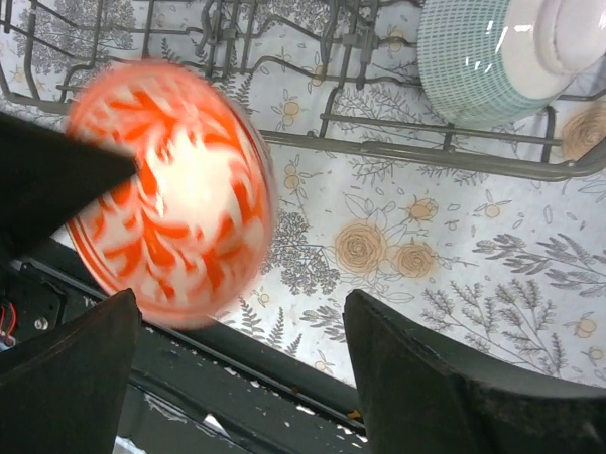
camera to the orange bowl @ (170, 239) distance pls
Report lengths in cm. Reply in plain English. The orange bowl lies at roughly 22.7 cm from the camera.
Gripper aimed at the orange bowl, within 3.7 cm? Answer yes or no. No.
